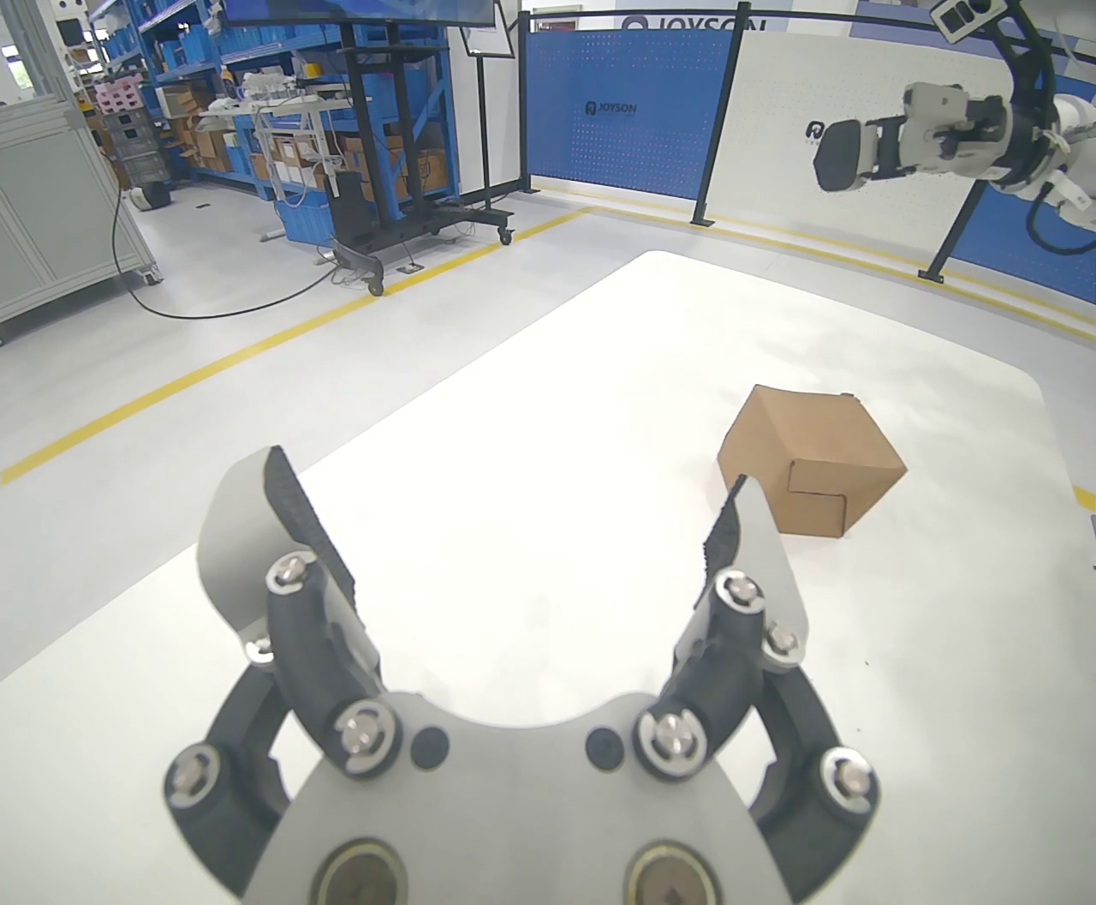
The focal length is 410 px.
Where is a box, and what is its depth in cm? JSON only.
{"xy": [824, 463], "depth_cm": 26.0}
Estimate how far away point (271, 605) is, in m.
0.072
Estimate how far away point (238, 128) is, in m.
3.092
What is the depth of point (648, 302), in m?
0.590
